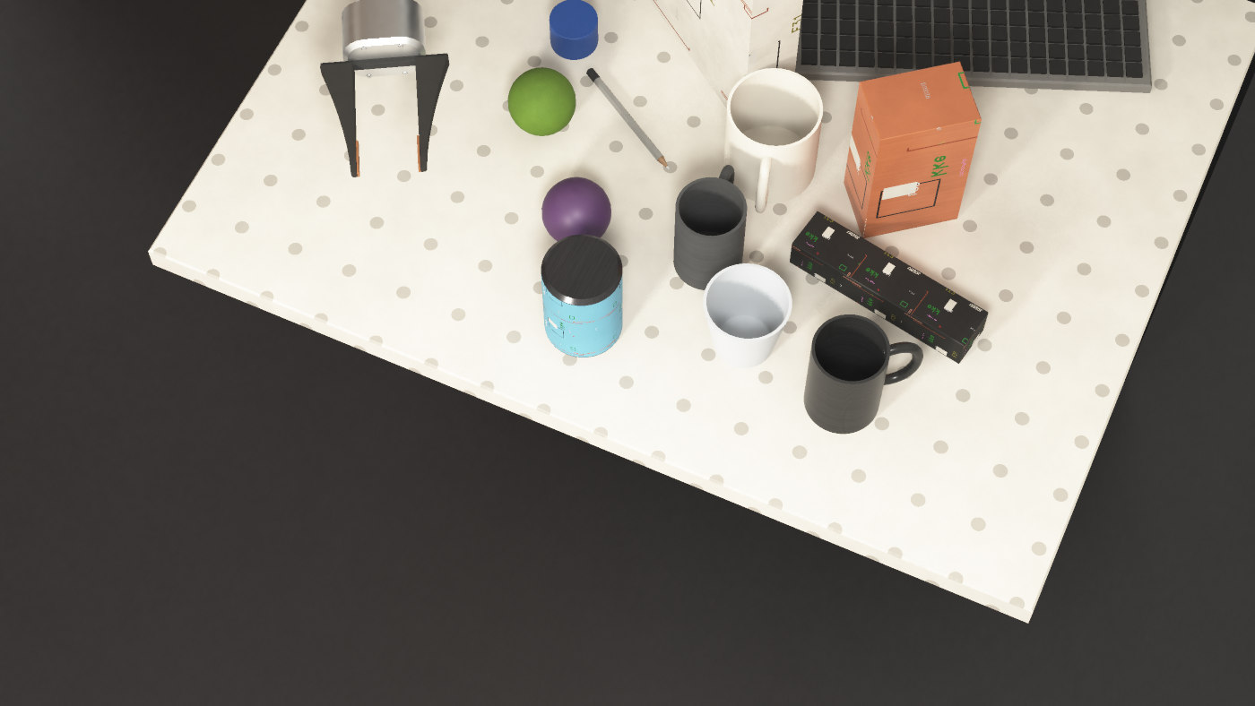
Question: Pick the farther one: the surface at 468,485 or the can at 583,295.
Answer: The surface at 468,485

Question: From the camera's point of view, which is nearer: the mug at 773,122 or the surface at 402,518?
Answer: The mug at 773,122

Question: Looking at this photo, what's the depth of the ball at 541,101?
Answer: 2.26 m

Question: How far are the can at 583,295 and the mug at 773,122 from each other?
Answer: 0.33 m

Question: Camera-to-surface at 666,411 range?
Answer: 2.17 m

